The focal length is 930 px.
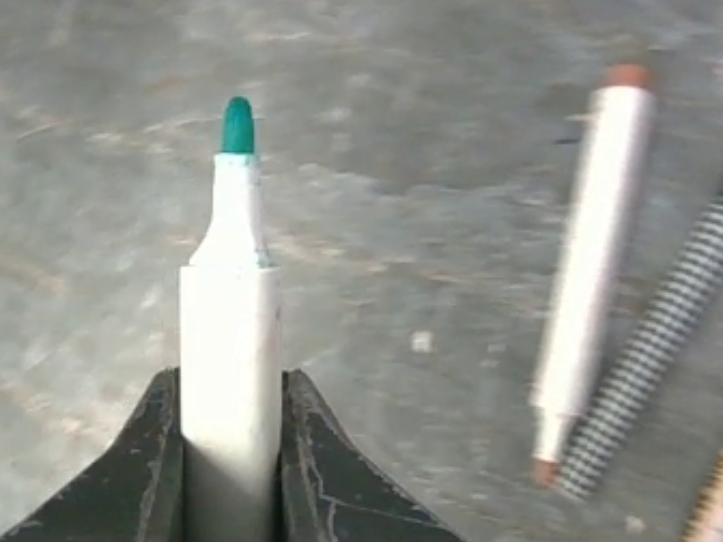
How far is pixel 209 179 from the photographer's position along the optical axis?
10.91 inches

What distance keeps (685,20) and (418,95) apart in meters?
0.073

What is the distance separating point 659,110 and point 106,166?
6.30 inches

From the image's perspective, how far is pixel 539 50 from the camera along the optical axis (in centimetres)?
26.6

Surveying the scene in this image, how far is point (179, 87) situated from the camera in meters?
0.281

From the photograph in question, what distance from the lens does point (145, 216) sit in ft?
0.916

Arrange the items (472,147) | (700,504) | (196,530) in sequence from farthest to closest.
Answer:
(472,147), (700,504), (196,530)

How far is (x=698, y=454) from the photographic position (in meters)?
0.251

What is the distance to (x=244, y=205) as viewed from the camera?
0.385 ft

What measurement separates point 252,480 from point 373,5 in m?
0.197

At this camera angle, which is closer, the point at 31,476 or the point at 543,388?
the point at 543,388

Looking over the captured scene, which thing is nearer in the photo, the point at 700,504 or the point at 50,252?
the point at 700,504

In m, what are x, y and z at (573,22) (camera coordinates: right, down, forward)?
(0.057, -0.068, 0.266)

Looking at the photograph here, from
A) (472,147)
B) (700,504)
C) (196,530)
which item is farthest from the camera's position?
(472,147)

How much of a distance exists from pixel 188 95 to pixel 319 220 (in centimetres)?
5.7

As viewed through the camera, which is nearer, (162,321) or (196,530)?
(196,530)

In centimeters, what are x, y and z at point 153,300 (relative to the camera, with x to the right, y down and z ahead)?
(-6.3, 0.9, 27.6)

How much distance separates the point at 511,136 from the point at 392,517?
190mm

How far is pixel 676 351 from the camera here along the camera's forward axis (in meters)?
0.254

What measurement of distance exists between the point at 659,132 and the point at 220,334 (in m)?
0.184

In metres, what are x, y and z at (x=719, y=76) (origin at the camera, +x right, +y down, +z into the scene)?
(0.093, -0.051, 0.259)

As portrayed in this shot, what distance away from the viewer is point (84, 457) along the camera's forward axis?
27.5 centimetres

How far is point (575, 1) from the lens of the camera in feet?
0.873
